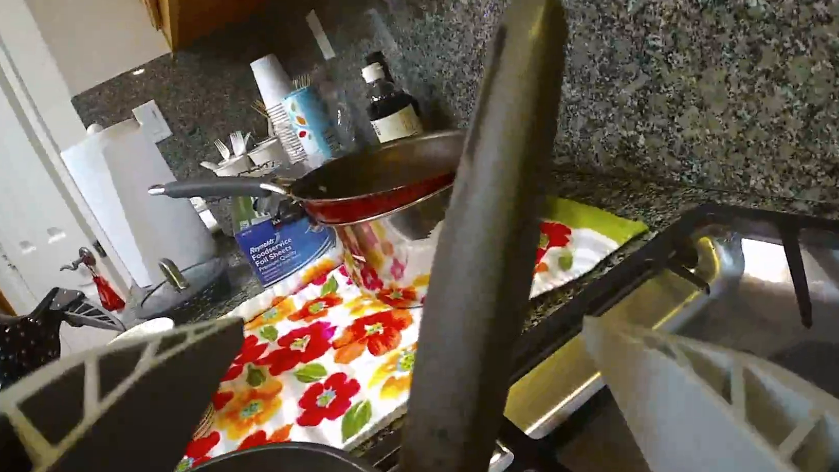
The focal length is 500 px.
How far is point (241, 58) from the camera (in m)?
1.503
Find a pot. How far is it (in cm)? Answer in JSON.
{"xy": [382, 196], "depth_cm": 40.4}
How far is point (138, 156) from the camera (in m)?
0.798
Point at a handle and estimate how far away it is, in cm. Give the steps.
Position in the image: (474, 313)
Opposite edges: (427, 303), (521, 323)
Size in pixels = √((521 − 427)² + (323 − 303)²) = 96 px
Physical size ≈ 1.6 cm
Depth = focal length × physical size ÷ size in pixels = 500 × 1.6 ÷ 96 = 8.3 cm
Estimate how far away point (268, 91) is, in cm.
112.5
